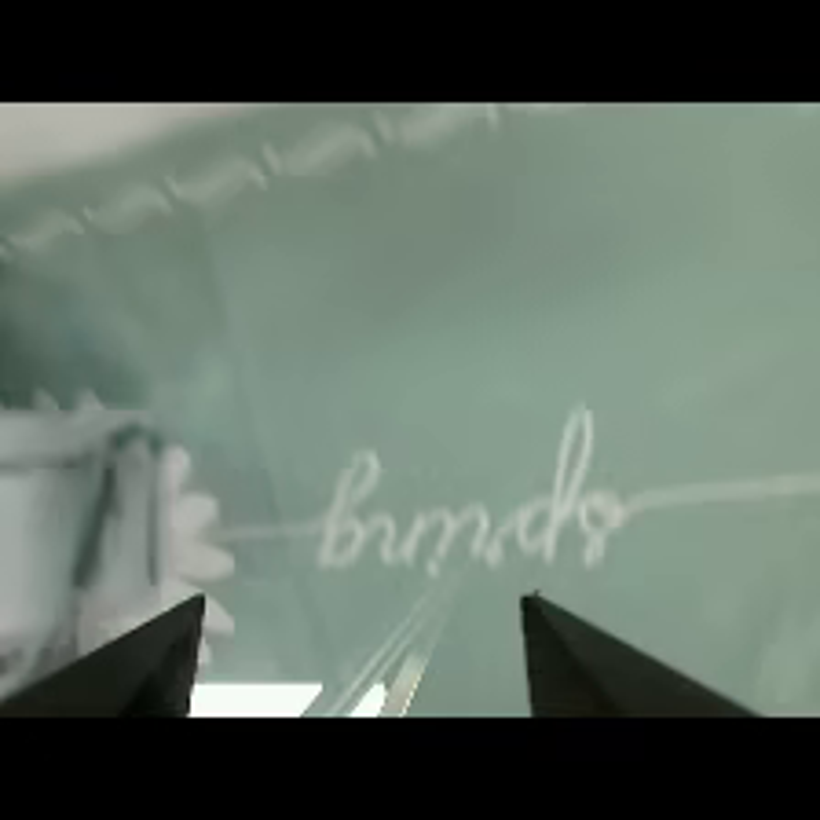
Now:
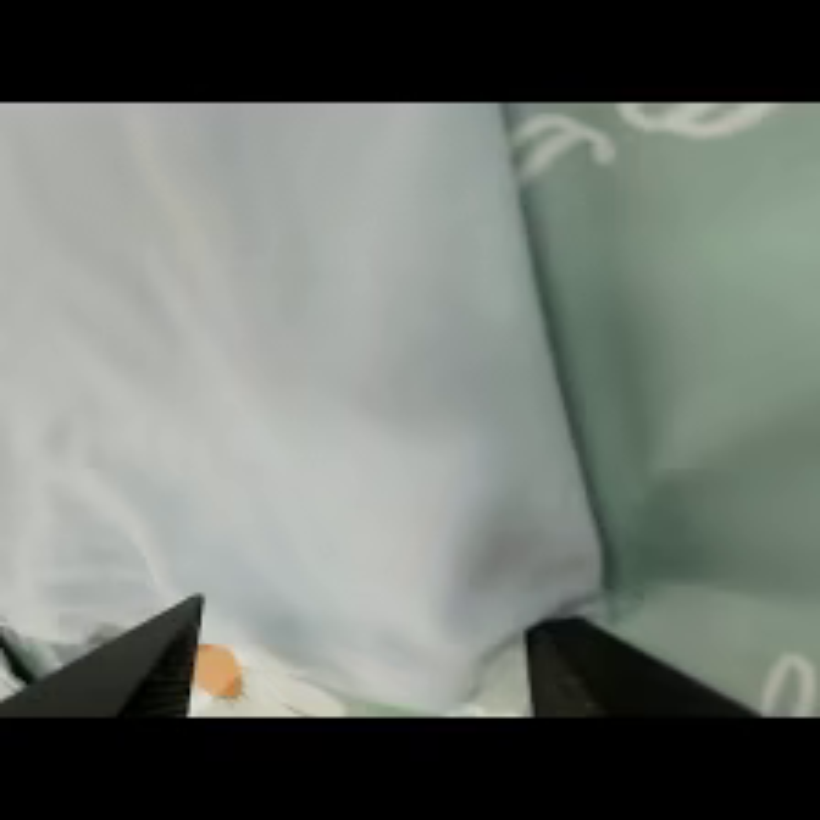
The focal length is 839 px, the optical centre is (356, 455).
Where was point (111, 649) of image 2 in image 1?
on the gripper
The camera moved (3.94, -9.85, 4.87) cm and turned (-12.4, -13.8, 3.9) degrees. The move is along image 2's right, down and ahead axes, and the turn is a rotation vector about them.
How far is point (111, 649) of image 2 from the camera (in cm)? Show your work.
In image 1: it moves with the camera, so can't triangulate
Depth: about 15.8 cm
